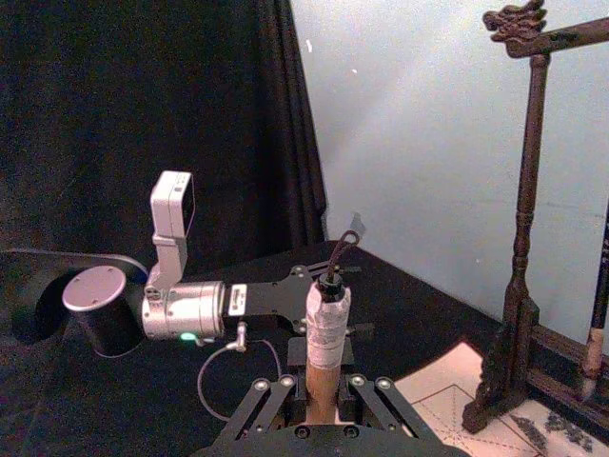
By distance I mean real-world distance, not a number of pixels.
Between the spot at [142, 63] and the spot at [321, 330], the distance is 846 millimeters.
The distance from the camera to the spot at [142, 63] comes out to 788 millimeters.
Measured from the camera, the spot at [588, 242] is 394 millimeters away.
